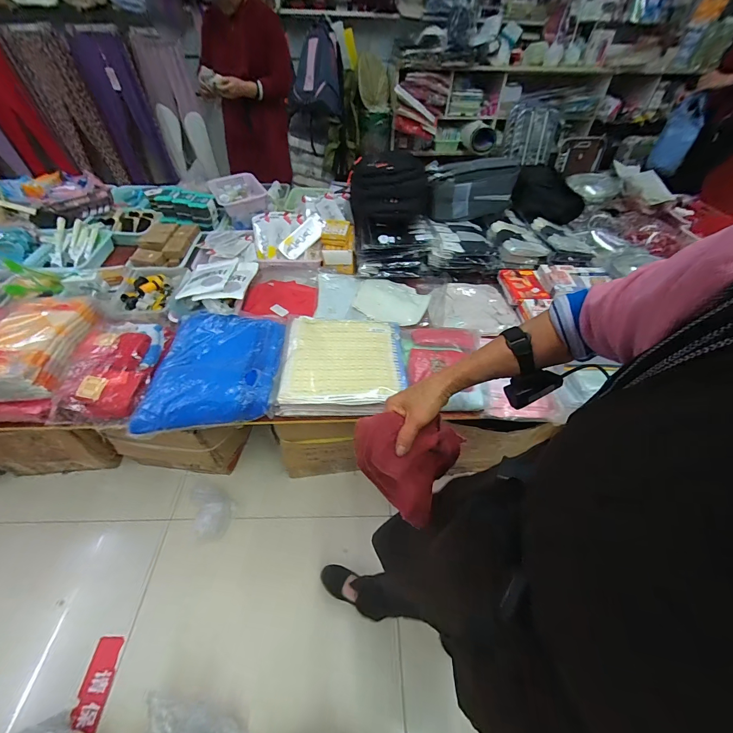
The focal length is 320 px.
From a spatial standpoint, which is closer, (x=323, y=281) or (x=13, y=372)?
(x=13, y=372)

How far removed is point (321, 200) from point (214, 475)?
4.421ft

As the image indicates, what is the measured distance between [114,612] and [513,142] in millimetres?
3102

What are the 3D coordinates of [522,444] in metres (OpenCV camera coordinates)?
(0.494, 0.248, 1.028)

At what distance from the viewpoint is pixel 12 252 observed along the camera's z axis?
1309mm

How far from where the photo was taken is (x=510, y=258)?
51.53 inches

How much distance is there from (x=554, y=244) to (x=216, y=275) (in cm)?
132.1

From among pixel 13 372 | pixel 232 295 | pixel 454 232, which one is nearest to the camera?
pixel 13 372

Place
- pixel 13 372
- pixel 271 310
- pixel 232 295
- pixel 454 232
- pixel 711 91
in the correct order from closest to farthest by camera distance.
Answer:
pixel 13 372 < pixel 232 295 < pixel 271 310 < pixel 454 232 < pixel 711 91

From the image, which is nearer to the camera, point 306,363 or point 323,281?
point 306,363

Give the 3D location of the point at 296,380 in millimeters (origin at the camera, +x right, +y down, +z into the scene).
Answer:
(-199, 39, 917)

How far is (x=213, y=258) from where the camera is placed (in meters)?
1.284

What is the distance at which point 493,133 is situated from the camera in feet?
7.414

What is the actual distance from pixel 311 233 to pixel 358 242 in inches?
8.37

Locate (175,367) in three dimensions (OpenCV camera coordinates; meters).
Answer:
(-0.547, 0.004, 0.932)

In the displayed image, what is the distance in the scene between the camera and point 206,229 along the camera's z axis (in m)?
1.508

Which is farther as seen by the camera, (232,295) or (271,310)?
(271,310)

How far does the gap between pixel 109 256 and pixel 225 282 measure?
0.782m

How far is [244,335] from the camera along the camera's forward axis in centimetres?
104.1

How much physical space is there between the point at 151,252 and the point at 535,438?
157.8 centimetres

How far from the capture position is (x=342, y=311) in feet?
4.185

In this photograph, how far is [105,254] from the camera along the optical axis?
4.636 ft

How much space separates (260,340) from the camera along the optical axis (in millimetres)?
1022
